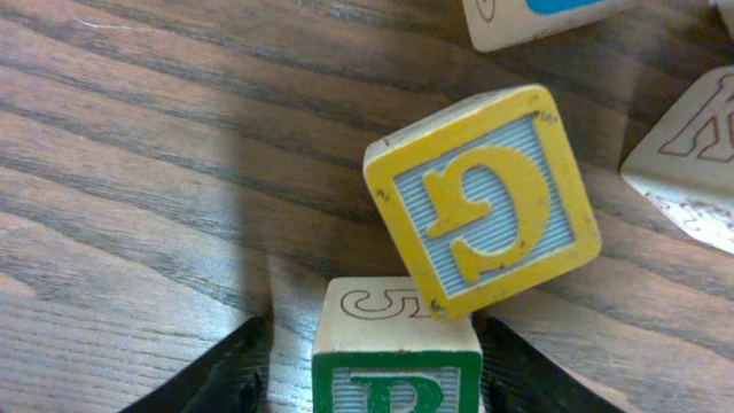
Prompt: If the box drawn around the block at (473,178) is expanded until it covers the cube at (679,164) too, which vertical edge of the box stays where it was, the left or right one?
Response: left

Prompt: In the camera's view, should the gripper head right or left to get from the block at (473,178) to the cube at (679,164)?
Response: right

